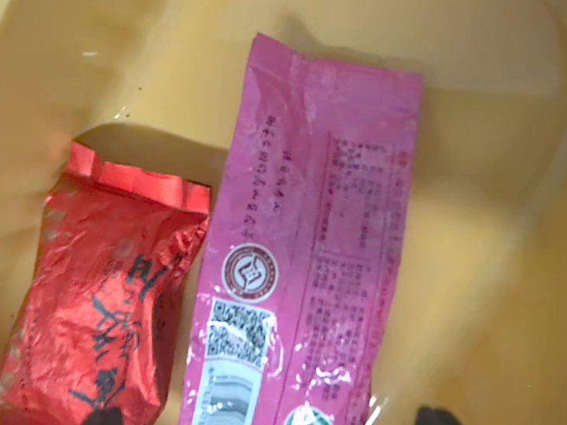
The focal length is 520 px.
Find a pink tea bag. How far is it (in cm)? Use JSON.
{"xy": [297, 278], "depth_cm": 14.2}
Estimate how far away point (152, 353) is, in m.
0.161
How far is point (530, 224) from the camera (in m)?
0.160
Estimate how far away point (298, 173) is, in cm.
15.0
